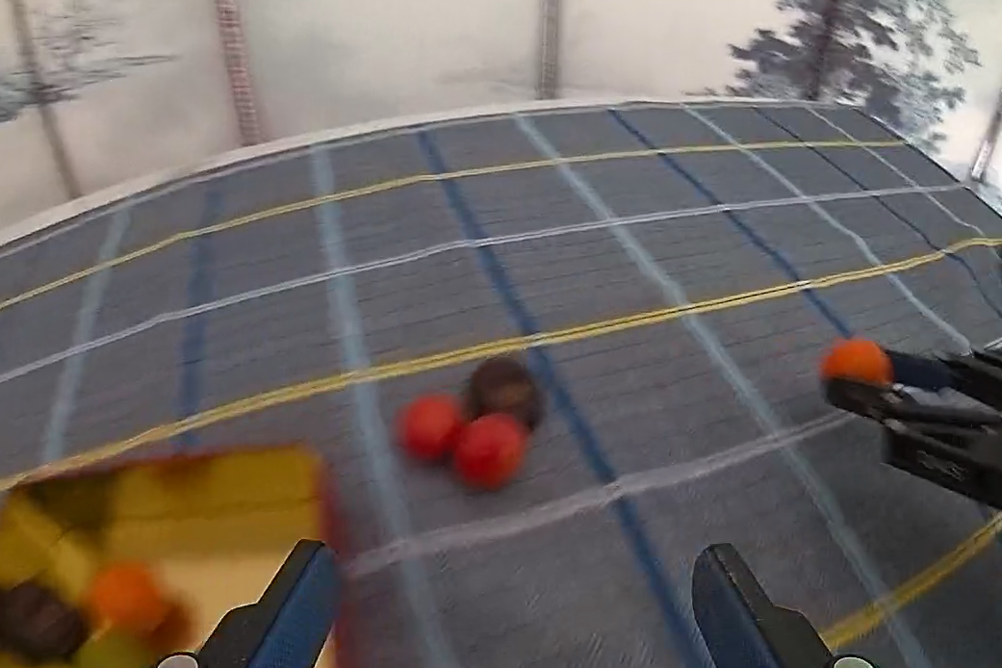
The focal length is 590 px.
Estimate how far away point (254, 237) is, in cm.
42.4
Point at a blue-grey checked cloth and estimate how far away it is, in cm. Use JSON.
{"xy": [606, 242], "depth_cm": 41.7}
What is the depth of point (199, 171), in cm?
51.3
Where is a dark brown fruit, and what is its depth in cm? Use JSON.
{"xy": [504, 388], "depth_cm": 28.9}
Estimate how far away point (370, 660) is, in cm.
22.2
